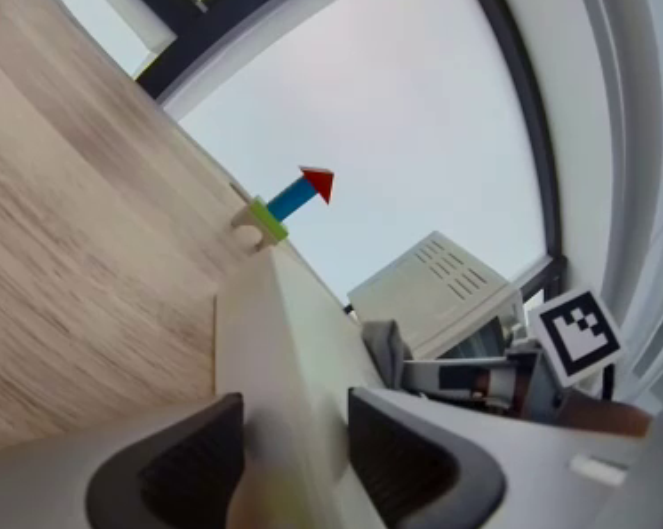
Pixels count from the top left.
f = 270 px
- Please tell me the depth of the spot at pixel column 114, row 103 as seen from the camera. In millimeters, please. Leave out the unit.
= 207
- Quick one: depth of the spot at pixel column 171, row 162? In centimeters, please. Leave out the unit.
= 25.7
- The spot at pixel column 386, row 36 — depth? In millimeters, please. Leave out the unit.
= 676
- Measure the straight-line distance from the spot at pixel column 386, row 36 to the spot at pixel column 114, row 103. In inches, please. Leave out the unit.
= 31.9
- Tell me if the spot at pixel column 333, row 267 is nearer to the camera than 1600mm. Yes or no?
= yes
